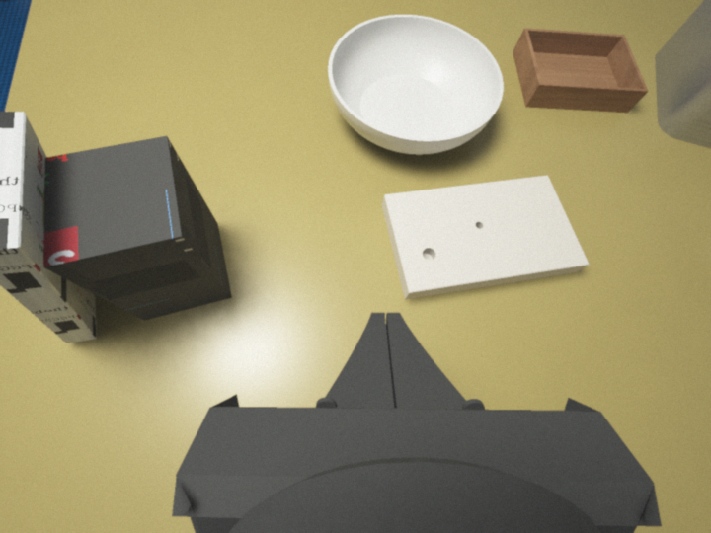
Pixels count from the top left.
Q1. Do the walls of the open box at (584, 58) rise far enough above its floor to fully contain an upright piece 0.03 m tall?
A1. no

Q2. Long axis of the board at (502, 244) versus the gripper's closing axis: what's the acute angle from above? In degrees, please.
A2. 11 degrees

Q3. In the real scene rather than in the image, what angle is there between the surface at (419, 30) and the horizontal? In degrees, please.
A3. 78 degrees

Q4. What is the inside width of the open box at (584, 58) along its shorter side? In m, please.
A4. 0.06 m

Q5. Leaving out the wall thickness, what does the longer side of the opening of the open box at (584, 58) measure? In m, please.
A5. 0.08 m

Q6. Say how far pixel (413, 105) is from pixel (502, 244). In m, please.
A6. 0.13 m

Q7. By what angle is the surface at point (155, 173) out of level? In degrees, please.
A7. 0 degrees

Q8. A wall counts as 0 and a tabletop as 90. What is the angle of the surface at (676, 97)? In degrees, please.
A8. 0 degrees

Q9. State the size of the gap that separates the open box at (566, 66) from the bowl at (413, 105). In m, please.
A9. 0.04 m

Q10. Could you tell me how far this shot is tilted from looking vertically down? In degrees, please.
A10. 23 degrees

